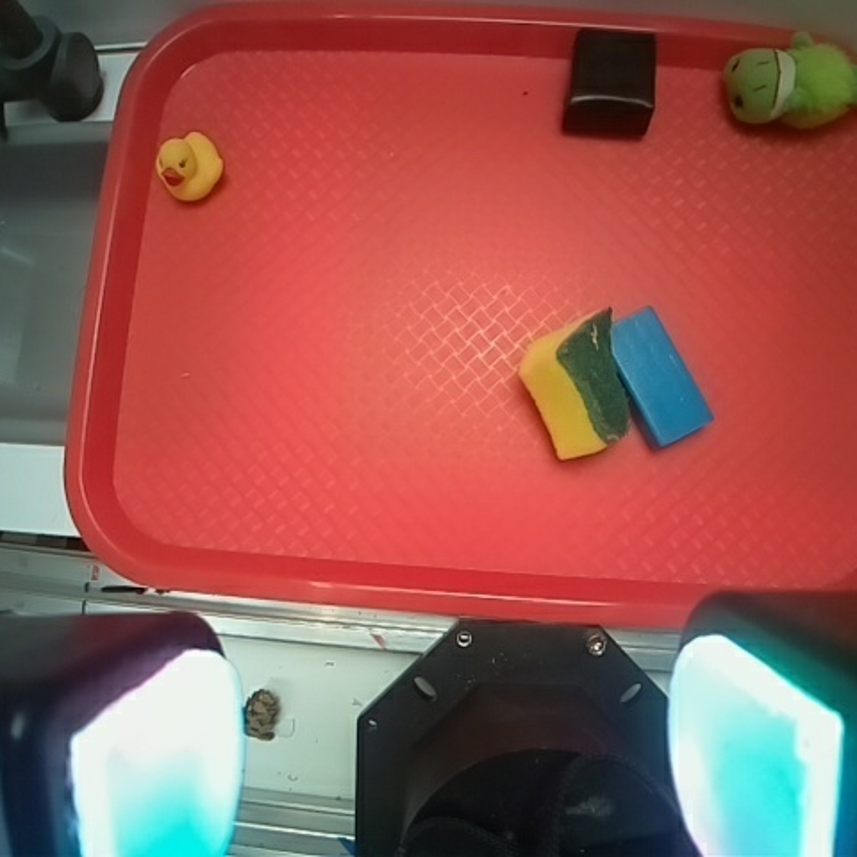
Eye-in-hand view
Could you tell me how long the blue block is in the real world? Give it in cm. A rough figure will do. Return JSON.
=> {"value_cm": 6}
the blue block how wide
Give it in cm. A rough figure will do. Return JSON.
=> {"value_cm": 3}
Any idea how far the blue block at (661,375) is from the green sponge at (575,386)? Give it in cm. A rough figure will do. Return JSON.
=> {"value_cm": 5}
What's the distance from my viewpoint to the green sponge? Give it in cm. A rough figure will do. Return JSON.
=> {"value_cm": 25}
